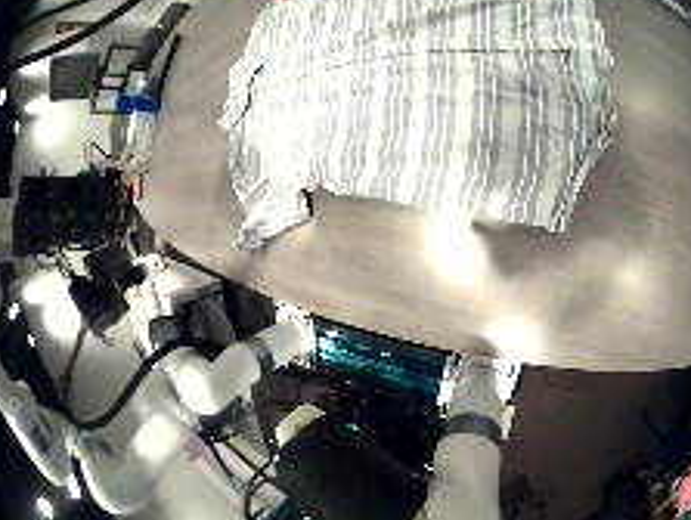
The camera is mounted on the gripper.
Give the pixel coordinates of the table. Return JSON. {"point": [577, 292]}
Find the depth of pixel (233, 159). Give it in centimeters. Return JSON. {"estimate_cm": 48.9}
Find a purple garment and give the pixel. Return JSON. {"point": null}
